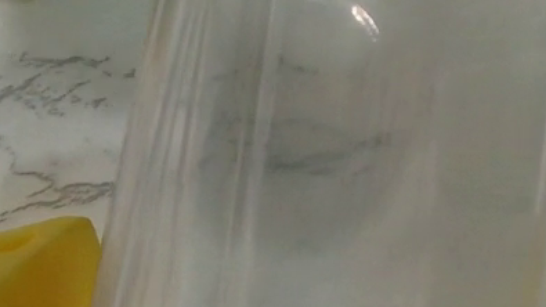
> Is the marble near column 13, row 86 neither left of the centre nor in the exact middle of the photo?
no
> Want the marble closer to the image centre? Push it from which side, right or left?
left
